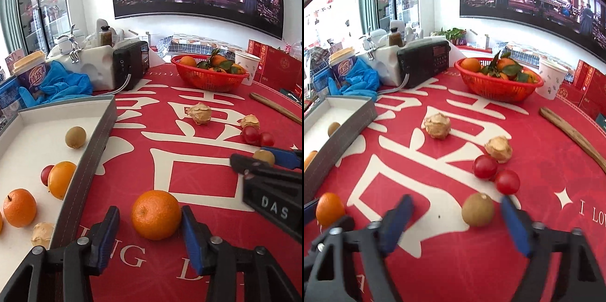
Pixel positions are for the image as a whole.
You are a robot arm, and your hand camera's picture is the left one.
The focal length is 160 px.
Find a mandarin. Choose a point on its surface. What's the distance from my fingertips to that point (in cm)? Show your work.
Where the fingertips would meet: at (148, 212), depth ≈ 13.1 cm
Mandarin: at (156, 214), depth ≈ 10.1 cm
Forward = object depth - fingertip depth = 10.1 - 13.1 = -3.0 cm
Right of the fingertips ≈ 0.5 cm
Down from the fingertips ≈ -0.6 cm
Distance = √(forward² + right² + down²) = √((-3.0)² + 0.5² + (-0.6)²) = 3.1 cm
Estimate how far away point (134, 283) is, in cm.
9.4
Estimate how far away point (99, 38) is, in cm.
20.8
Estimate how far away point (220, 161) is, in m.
0.161
